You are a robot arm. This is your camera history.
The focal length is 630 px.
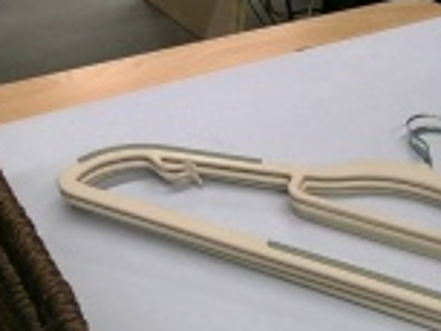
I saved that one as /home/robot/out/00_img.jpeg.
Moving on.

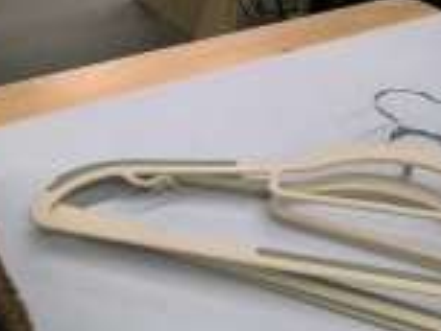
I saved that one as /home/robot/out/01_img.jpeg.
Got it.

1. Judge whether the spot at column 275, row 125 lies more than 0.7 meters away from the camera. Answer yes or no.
No.
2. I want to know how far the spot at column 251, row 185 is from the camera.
0.414 meters.
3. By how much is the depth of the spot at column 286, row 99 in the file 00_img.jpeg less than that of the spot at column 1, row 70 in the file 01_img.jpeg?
1.270 meters.
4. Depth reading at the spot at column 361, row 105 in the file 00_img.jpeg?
0.520 meters.
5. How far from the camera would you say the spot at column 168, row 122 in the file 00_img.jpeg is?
0.479 meters.
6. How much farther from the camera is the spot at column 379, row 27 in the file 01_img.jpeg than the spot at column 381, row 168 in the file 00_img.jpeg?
0.281 meters.
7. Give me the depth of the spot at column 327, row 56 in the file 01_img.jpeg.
0.597 meters.
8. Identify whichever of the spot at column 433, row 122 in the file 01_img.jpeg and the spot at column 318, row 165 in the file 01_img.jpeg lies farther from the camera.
The spot at column 433, row 122 in the file 01_img.jpeg.
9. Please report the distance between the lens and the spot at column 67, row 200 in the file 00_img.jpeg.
0.381 meters.
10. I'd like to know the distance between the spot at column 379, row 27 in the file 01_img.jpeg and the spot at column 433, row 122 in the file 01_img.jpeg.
0.236 meters.
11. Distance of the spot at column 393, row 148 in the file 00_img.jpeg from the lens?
0.470 meters.
